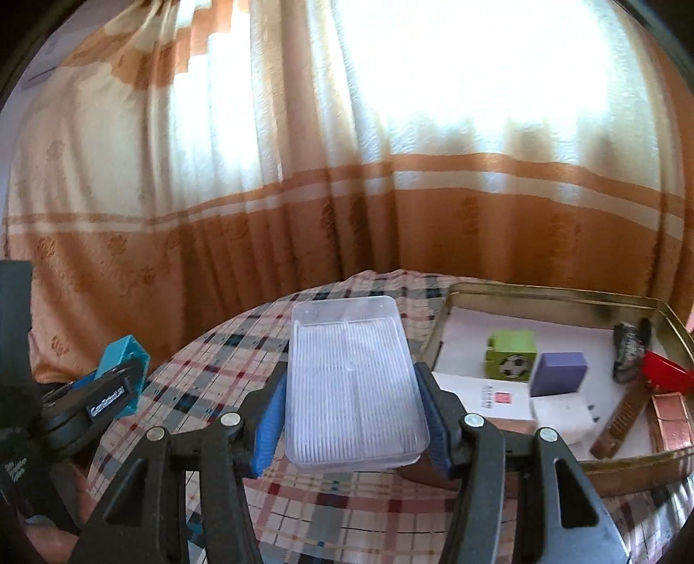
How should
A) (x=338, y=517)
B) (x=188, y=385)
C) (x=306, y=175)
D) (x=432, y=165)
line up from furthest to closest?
1. (x=306, y=175)
2. (x=432, y=165)
3. (x=188, y=385)
4. (x=338, y=517)

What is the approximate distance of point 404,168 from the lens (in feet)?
1.39

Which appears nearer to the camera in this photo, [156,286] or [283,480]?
[283,480]

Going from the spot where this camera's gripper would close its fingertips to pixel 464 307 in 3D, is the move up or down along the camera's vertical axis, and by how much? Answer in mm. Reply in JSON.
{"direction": "up", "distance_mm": 28}

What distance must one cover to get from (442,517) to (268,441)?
4.83 inches

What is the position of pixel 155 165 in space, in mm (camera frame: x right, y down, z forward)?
(-830, -573, 801)

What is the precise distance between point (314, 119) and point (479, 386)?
22.22 inches

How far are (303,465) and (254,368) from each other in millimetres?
202

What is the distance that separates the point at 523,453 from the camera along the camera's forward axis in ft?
0.20

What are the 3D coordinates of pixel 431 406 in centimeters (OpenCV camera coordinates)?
(2.8, 3.7, 8.4)

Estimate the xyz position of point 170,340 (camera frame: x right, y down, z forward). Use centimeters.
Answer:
(-77.3, 17.6, 95.1)

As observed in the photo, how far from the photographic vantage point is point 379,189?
1.599 ft

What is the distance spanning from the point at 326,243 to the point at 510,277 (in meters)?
0.39

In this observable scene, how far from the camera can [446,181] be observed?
43.0 cm

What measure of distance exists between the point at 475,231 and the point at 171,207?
1.15 m

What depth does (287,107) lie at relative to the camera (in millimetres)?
456

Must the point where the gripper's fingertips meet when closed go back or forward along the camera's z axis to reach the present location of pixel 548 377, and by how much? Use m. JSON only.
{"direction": "forward", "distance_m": 0.019}

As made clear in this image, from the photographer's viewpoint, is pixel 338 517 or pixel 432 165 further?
pixel 432 165

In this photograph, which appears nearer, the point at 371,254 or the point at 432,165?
the point at 432,165

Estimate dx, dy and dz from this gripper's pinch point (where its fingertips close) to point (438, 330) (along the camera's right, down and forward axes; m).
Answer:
(0.078, -0.009, 0.101)

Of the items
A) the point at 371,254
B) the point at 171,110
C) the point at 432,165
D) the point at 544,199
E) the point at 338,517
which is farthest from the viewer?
the point at 171,110

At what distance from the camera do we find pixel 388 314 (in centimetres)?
11.0

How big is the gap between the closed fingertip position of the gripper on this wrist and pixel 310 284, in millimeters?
541

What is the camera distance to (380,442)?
0.08 metres

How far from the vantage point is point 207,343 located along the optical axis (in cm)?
30.3

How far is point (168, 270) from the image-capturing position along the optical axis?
37.05 inches

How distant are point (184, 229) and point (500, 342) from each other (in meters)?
1.20
